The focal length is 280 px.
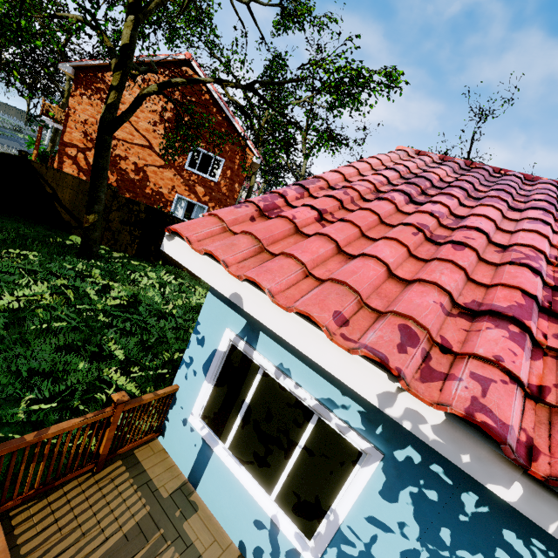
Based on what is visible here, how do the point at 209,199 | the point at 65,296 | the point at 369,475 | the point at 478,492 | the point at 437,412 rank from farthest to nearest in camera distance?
1. the point at 209,199
2. the point at 65,296
3. the point at 369,475
4. the point at 478,492
5. the point at 437,412

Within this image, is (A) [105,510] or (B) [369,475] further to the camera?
(A) [105,510]

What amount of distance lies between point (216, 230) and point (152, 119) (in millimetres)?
16660

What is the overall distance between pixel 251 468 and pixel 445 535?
1.87 meters

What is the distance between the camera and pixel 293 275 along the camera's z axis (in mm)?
2414

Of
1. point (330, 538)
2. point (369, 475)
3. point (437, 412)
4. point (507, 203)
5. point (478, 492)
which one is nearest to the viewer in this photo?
point (437, 412)

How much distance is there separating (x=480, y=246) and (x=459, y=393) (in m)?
2.08

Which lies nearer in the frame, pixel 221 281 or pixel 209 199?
pixel 221 281

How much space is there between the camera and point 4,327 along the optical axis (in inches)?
241

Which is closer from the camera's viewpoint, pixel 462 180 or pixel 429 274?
pixel 429 274

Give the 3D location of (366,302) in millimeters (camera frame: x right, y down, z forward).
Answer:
(704, 186, 2240)

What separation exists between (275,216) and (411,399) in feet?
7.61

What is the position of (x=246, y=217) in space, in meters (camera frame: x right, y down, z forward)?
(-0.38, -0.71, 3.24)

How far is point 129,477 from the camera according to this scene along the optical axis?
3373 mm

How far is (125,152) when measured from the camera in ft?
52.6

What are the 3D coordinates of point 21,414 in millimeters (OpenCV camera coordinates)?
(-3950, 2079, 4277)

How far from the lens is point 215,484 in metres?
3.36

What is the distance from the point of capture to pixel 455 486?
208 cm

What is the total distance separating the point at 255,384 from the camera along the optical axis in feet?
10.2

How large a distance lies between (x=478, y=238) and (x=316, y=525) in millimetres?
3404

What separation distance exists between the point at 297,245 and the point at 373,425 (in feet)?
5.74

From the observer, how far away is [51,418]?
4.31 m

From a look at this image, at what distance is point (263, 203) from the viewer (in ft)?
11.3
